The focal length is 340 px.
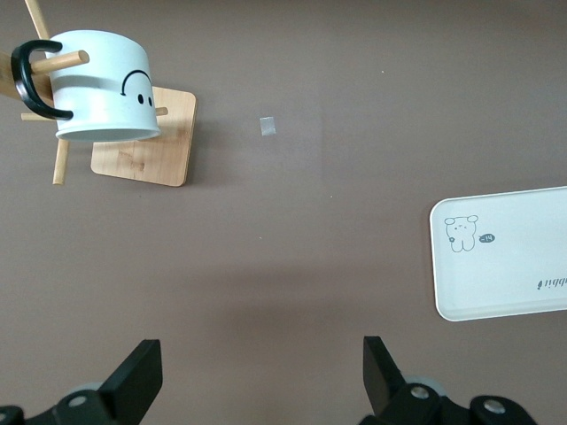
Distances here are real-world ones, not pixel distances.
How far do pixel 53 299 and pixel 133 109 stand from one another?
18.46 inches

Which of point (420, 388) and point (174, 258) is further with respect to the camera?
point (174, 258)

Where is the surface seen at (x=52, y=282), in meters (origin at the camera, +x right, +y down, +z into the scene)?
(-0.413, 0.118, 0.601)

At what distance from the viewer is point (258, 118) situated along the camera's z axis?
23.05 inches

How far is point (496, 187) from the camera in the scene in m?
0.597

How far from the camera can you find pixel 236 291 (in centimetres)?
60.5

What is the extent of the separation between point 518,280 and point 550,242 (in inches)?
3.43

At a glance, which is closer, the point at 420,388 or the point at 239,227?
the point at 420,388

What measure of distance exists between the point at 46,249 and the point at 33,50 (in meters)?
0.434

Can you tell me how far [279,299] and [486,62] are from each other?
0.544 metres

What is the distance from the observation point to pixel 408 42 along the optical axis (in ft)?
1.900

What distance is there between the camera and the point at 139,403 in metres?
0.129

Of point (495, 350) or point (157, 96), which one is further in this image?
point (495, 350)

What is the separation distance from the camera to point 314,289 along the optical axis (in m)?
0.606

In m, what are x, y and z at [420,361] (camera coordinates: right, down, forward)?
(0.242, 0.263, 0.616)

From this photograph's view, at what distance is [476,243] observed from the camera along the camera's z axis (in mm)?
601

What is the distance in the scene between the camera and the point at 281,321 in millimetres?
610
